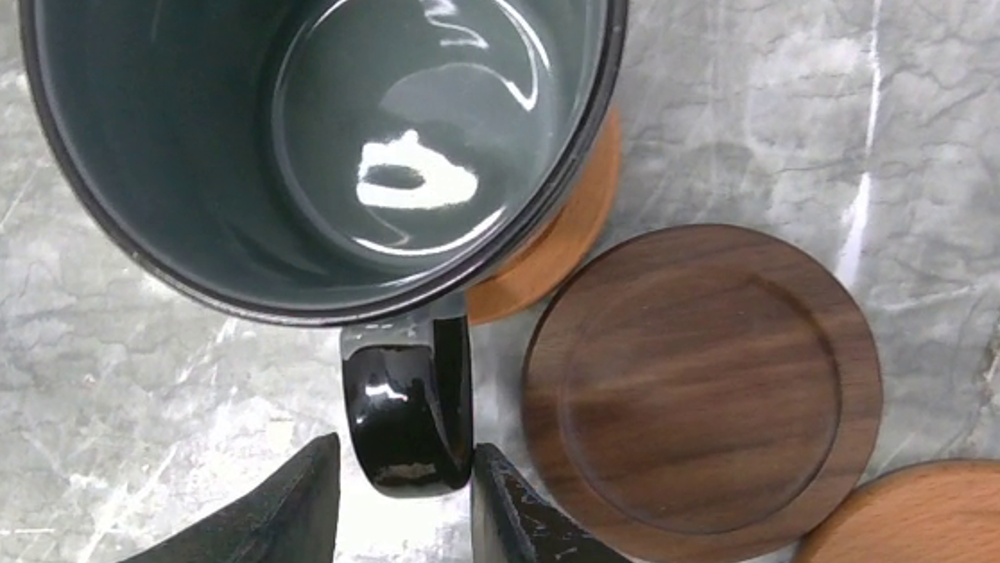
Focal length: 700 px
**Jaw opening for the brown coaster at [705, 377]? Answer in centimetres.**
8.9

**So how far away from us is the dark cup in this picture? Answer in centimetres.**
17.7

